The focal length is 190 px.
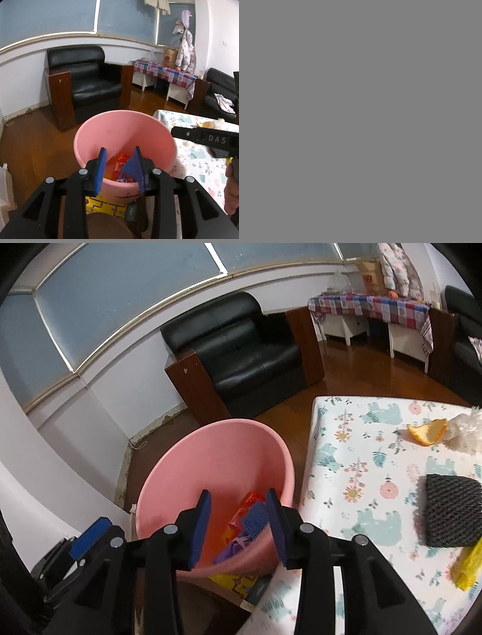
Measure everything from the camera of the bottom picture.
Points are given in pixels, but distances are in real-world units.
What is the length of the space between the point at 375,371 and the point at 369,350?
0.45m

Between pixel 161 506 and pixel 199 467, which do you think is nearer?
pixel 161 506

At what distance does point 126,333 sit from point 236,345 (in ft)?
3.08

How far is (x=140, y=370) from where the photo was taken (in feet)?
4.50

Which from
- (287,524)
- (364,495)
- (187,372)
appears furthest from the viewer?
(187,372)

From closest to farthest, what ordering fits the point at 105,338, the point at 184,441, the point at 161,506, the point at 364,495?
the point at 364,495, the point at 161,506, the point at 184,441, the point at 105,338

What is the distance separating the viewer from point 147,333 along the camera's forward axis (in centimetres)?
118.0

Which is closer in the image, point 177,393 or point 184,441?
point 184,441

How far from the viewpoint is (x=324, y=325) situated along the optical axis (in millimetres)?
1549

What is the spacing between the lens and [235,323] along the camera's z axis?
3.956ft

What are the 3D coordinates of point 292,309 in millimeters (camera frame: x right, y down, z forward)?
(298, -776, 805)

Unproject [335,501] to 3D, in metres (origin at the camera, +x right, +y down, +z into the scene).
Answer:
(0.101, 0.057, 0.172)

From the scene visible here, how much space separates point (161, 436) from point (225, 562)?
5.248 ft

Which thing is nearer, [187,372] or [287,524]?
[287,524]

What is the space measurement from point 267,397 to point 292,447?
367mm

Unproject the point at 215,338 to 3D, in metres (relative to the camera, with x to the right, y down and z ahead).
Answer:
(-0.180, -0.796, 1.190)

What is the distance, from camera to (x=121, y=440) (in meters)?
1.55

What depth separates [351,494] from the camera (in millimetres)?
169

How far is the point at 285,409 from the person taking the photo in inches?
43.83

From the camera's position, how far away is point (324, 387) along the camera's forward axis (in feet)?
3.65

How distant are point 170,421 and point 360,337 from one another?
220.1 centimetres

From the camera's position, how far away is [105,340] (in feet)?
3.52

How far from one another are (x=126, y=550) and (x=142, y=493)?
215 millimetres
